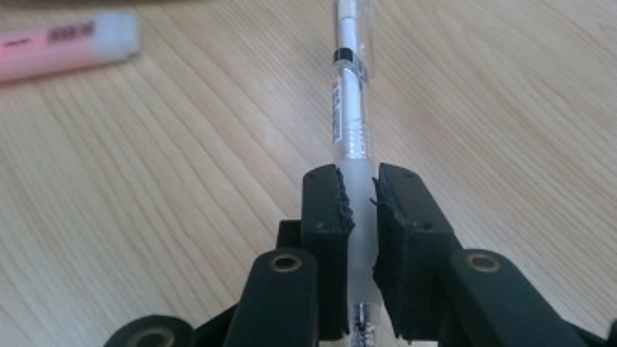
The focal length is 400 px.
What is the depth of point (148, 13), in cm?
21.3
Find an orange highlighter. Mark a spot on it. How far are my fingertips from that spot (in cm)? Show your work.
Where the fingertips would meet: pixel (354, 198), depth ~ 11.2 cm
Orange highlighter: pixel (36, 50), depth ~ 18.6 cm
Ahead = object depth - fingertip depth = 18.6 - 11.2 = 7.4 cm
Right of the fingertips ~ -14.3 cm
Down from the fingertips ~ -6.5 cm
Straight-line distance = sqrt(ahead**2 + right**2 + down**2) = sqrt(7.4**2 + (-14.3)**2 + (-6.5)**2) = 17.4 cm
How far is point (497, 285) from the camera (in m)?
0.06
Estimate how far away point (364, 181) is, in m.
0.09
